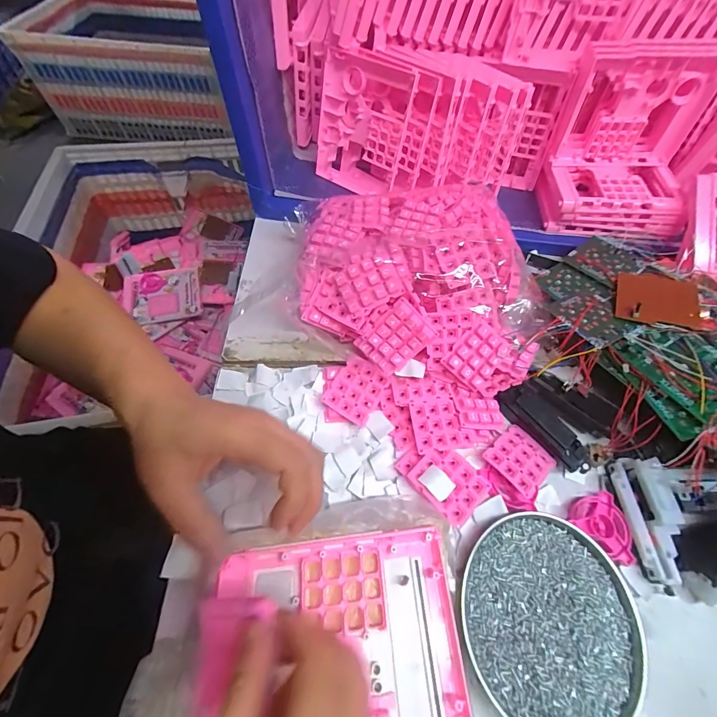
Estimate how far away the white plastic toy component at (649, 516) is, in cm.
32.0
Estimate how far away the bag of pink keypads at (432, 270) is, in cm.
39.4
